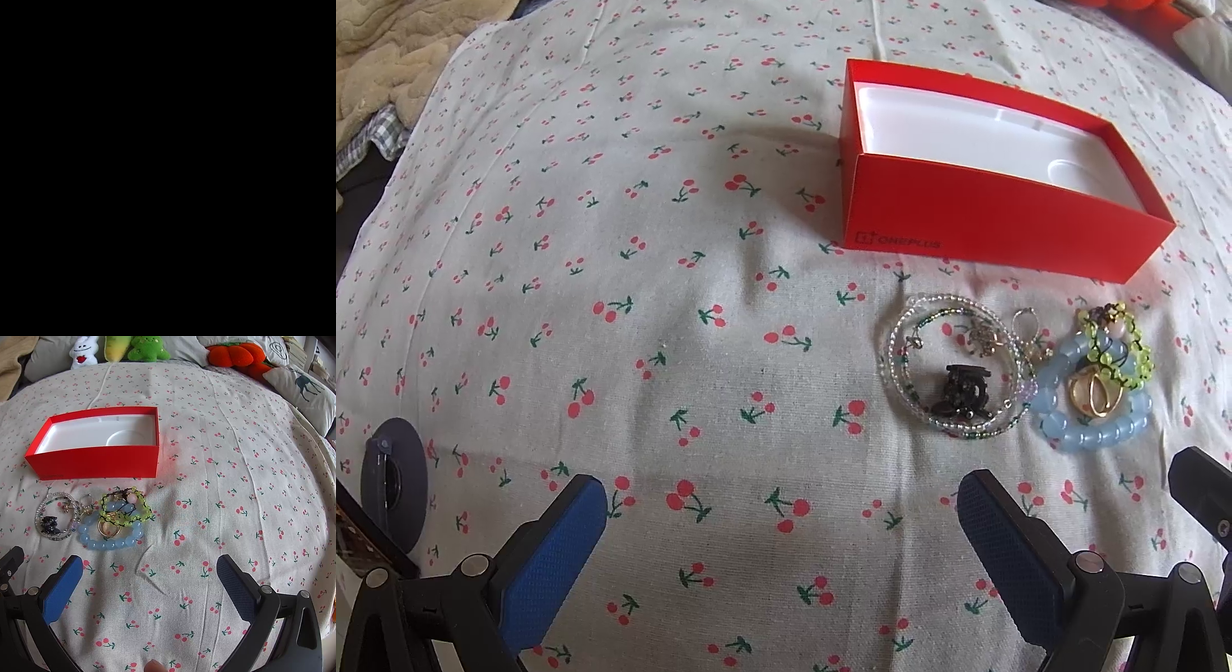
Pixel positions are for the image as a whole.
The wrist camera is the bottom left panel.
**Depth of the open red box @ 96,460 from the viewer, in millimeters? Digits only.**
170

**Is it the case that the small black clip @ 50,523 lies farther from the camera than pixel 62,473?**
no

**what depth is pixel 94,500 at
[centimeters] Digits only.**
18.5

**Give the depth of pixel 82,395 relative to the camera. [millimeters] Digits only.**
301

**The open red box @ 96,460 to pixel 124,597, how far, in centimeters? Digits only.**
15.5

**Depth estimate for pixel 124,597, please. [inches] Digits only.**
5.1

